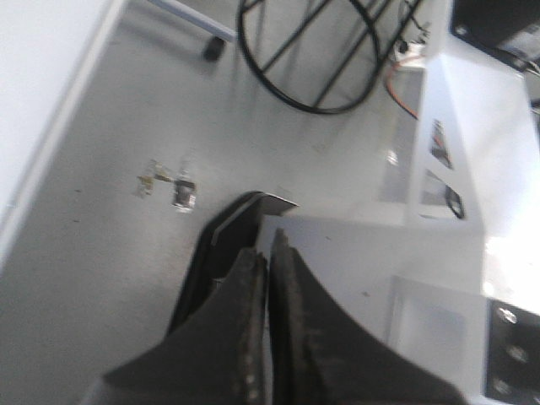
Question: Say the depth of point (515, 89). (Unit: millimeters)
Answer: about 423 mm

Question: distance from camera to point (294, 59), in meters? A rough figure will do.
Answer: about 1.17 m

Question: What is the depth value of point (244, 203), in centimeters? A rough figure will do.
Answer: about 97 cm

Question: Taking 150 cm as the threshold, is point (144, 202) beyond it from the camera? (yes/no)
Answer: no

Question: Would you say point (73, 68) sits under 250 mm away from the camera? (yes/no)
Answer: no

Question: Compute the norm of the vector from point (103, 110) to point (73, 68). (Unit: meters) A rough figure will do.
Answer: about 0.67 m

